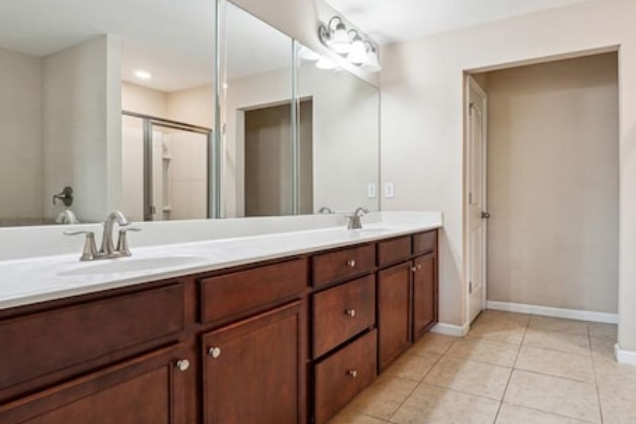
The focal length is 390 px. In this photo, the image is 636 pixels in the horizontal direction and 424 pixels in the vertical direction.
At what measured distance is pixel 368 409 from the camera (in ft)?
6.14

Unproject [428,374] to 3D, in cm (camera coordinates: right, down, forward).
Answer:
(64, 91, 219)

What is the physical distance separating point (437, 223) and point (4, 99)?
7.78 feet

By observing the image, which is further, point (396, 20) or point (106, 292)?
point (396, 20)

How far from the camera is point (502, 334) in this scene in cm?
275

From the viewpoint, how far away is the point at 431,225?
2.70 metres

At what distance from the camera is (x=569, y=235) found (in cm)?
301

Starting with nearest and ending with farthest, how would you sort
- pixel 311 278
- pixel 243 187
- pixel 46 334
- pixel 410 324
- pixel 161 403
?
pixel 46 334 → pixel 161 403 → pixel 311 278 → pixel 243 187 → pixel 410 324

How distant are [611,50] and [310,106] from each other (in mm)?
1926

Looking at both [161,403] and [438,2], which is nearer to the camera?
[161,403]

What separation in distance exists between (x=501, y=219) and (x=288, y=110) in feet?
7.07

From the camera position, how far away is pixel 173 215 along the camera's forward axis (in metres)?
1.71

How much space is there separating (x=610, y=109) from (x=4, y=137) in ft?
11.7

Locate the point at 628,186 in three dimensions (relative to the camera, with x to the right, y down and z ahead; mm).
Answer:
(1870, -154, 2150)

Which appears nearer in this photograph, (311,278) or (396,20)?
(311,278)

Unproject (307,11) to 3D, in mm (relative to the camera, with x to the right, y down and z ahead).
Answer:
(-53, -1196, 2301)

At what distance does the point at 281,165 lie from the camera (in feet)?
7.38

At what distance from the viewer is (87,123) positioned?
1437mm

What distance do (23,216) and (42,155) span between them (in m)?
0.20

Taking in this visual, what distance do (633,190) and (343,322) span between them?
1.92m

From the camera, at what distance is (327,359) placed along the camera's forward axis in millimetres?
1639

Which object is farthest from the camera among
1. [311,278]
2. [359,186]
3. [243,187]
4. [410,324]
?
[359,186]

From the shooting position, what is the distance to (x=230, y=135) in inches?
76.9
